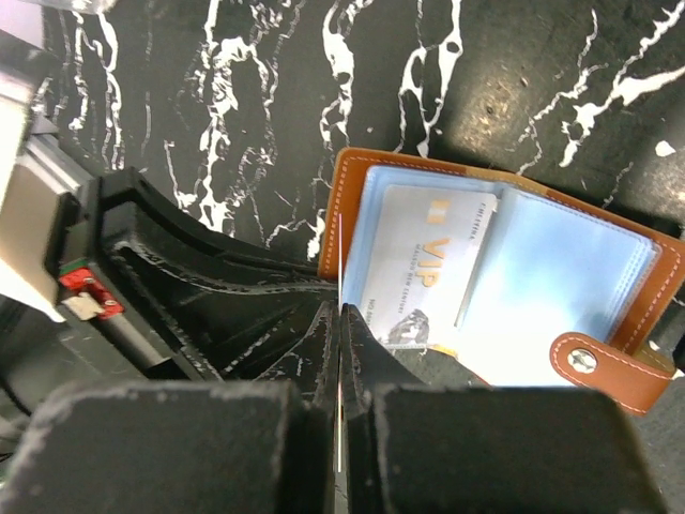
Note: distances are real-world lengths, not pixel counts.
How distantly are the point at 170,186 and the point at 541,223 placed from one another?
0.923ft

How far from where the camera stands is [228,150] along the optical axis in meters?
0.290

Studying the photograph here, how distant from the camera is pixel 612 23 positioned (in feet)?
0.517

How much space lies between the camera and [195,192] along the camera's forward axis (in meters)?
0.323

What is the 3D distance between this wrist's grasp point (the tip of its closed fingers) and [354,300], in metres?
0.046

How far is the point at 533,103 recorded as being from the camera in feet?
0.589

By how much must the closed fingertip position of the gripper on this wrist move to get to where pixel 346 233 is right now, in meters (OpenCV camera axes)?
(0.002, -0.031, 0.033)

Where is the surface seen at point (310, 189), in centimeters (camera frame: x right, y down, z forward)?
(-2.2, -4.5, 25.9)

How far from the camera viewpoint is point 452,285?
208 mm

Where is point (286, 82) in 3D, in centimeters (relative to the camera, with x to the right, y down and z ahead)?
(-3.6, -10.6, 24.8)

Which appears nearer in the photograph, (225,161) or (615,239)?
(615,239)

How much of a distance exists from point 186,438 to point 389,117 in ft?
0.686

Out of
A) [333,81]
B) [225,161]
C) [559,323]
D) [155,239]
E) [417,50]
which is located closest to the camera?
[155,239]

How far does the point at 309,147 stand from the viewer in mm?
251

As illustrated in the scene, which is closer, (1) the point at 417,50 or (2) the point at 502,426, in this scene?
(2) the point at 502,426

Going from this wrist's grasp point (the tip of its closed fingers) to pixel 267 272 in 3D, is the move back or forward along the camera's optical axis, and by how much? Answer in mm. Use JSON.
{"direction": "forward", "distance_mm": 29}

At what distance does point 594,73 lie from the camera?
0.165m

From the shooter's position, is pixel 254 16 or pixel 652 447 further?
pixel 254 16

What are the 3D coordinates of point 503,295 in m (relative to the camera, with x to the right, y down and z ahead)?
(0.072, 0.015, 0.192)

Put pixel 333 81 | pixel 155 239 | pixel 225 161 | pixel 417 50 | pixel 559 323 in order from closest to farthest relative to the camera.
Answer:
pixel 155 239, pixel 559 323, pixel 417 50, pixel 333 81, pixel 225 161

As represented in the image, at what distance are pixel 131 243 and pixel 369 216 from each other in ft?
0.299

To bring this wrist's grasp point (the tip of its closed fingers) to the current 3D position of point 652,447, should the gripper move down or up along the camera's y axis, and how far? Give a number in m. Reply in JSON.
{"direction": "down", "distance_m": 0.066}

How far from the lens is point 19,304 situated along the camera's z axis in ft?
0.473

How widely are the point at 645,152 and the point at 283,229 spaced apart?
201 mm

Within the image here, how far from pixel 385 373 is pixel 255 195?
0.738 ft

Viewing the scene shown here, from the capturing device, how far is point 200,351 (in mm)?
161
